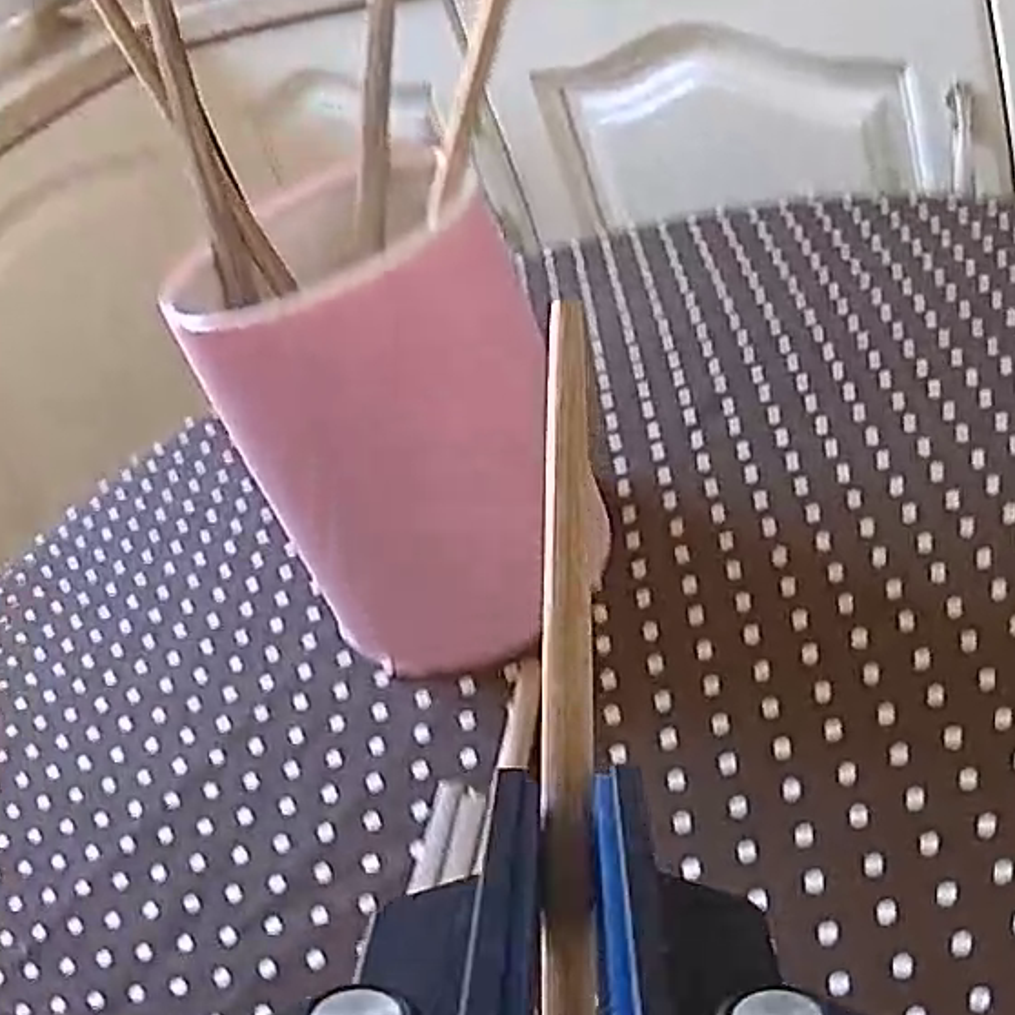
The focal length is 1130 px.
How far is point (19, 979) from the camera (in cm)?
24.2
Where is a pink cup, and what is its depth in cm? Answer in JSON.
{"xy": [381, 395], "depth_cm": 24.1}
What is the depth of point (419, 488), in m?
0.256
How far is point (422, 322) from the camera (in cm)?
23.7
